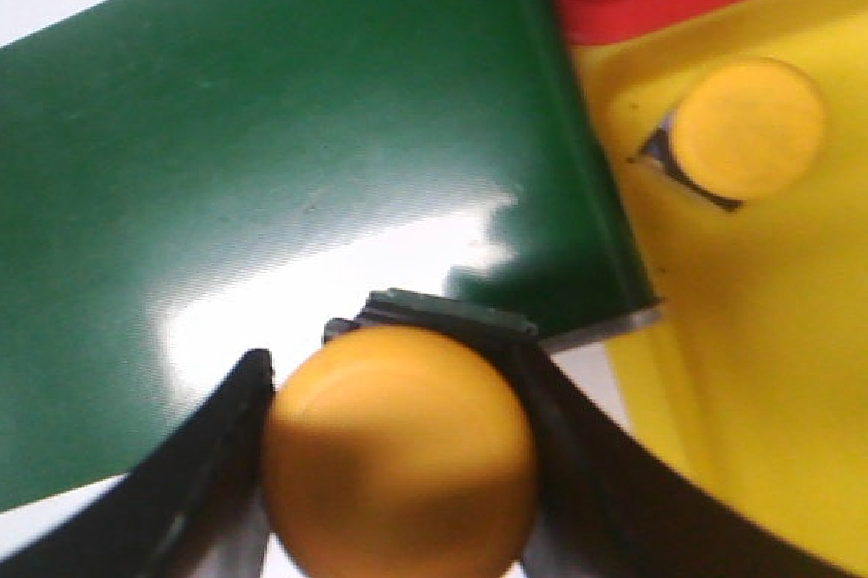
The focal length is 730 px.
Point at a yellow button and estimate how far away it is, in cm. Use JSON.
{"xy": [746, 133], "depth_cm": 19.3}
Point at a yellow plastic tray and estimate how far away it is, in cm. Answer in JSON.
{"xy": [746, 390], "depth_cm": 26.0}
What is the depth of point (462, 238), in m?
0.22
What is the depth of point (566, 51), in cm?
21.8
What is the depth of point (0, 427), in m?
0.25
